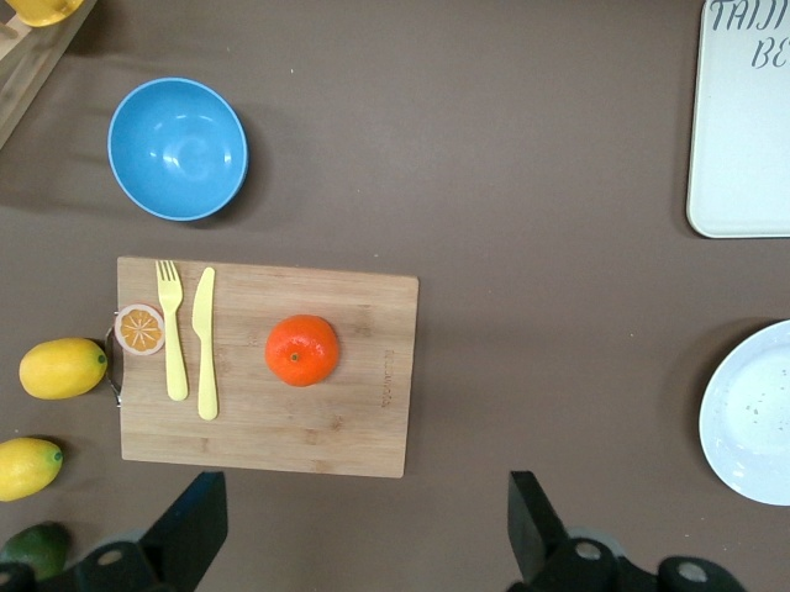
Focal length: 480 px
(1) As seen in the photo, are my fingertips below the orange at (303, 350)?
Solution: yes
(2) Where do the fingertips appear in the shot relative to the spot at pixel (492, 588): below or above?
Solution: above
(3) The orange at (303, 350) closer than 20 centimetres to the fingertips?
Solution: no
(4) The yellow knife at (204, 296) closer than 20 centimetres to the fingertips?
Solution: no
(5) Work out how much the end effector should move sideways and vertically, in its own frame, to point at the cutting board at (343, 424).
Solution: 5.4 centimetres left and 11.5 centimetres down
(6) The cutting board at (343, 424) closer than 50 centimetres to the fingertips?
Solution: yes
